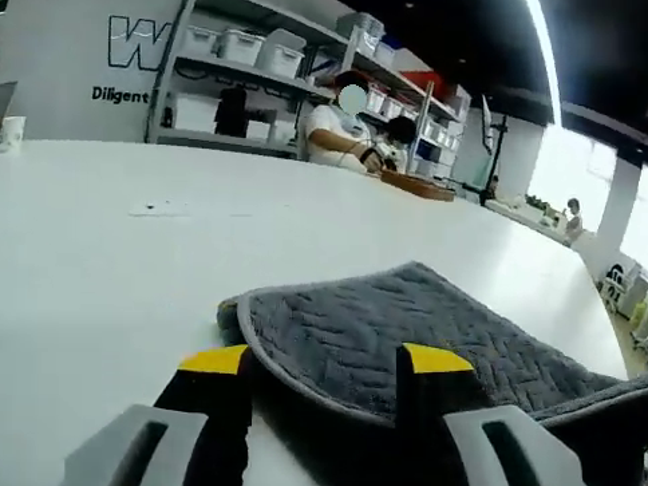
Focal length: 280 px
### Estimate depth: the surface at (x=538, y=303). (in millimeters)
Its depth is about 356 mm.

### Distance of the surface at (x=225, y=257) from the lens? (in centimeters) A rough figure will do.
I'd estimate 26 cm.

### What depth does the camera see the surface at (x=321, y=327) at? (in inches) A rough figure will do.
The depth is 7 in.

